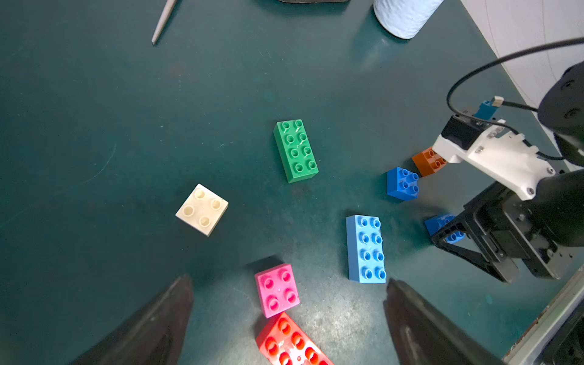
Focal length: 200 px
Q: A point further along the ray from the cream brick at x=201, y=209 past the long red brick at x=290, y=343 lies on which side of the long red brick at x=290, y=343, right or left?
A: Right
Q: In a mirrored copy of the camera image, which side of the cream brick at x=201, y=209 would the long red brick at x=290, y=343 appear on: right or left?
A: Left
